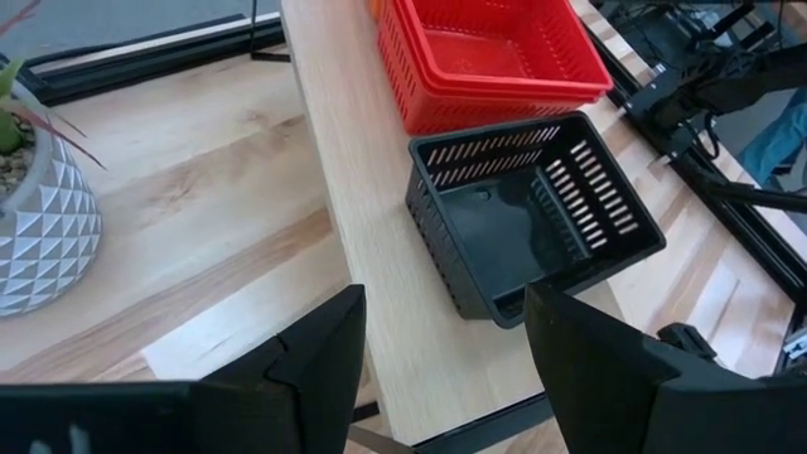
1. Going 6 in along the direction the fingers point: short of the black basket at 527,209 still?
yes
2. How far are the gripper fingertips from the red basket at 469,81 in inches?
6.6 in
3. Distance of the potted plant at 48,208 from the lens in inches?
9.3 in
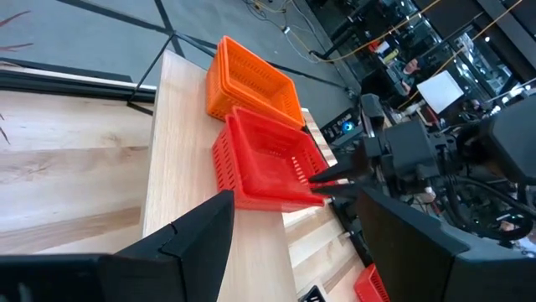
4. Going 20 in along the direction the fingers point: short of the orange basket at 265,88 still?
no
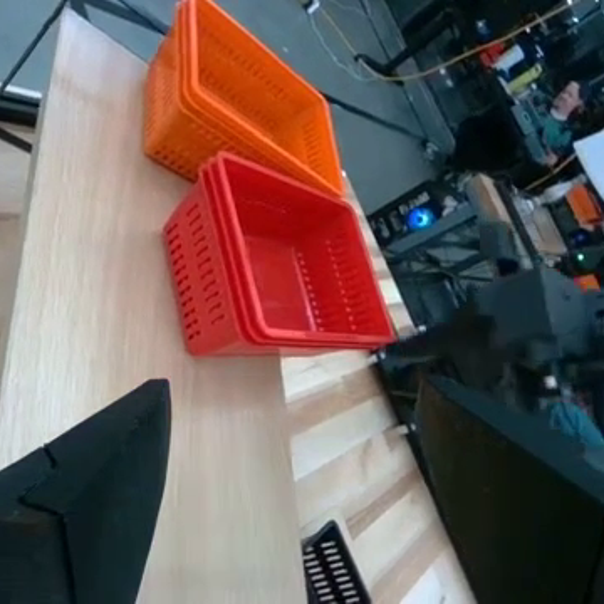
5. Going 7.3 in along the direction the fingers point: short of the red basket at 277,291 still?
yes
